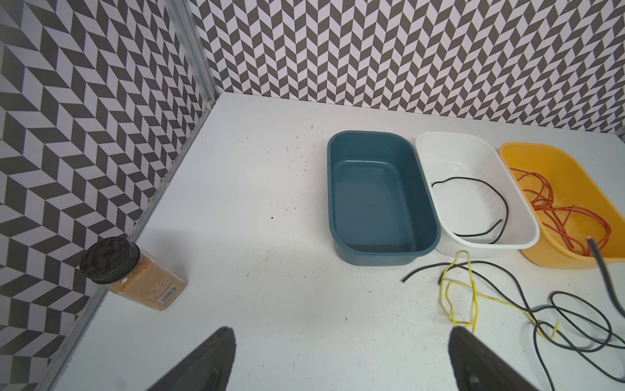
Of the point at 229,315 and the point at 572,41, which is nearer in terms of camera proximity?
the point at 229,315

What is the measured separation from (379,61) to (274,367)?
609 millimetres

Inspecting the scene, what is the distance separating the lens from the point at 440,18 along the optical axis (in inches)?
18.35

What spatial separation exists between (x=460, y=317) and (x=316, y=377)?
8.49 inches

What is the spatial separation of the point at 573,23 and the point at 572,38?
32 mm

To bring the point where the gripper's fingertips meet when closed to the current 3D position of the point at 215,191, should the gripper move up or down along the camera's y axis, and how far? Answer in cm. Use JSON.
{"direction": "up", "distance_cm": 8.6}

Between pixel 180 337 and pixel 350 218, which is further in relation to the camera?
pixel 350 218

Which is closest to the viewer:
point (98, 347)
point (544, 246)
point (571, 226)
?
point (98, 347)

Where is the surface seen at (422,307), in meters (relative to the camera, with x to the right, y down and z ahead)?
(0.128, 0.130, 0.322)

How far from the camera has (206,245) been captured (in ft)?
1.13

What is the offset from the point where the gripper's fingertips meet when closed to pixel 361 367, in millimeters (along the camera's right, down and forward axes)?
(34, 131, 181)

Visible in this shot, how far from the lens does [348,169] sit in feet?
1.50

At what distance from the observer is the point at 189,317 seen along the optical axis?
0.29 metres

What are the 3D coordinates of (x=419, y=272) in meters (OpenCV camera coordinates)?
(0.135, 0.090, 0.351)

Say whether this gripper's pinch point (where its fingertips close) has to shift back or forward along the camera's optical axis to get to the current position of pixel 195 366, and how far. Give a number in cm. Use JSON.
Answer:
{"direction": "back", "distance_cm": 2.7}

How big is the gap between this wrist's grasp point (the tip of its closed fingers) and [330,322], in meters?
0.23

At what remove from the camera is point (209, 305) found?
298 mm

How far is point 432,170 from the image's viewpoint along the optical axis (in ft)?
1.56

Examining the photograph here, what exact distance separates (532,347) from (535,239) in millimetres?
142

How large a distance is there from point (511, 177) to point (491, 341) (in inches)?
10.02

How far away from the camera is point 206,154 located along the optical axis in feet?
1.49

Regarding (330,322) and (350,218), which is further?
(350,218)

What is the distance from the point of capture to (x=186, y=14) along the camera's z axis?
1.549 ft

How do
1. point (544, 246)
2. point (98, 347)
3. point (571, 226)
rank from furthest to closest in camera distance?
point (571, 226) → point (544, 246) → point (98, 347)

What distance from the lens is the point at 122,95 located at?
36.8cm

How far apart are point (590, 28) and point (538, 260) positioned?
50.6 cm

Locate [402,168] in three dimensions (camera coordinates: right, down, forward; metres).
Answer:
(0.135, -0.082, 0.433)
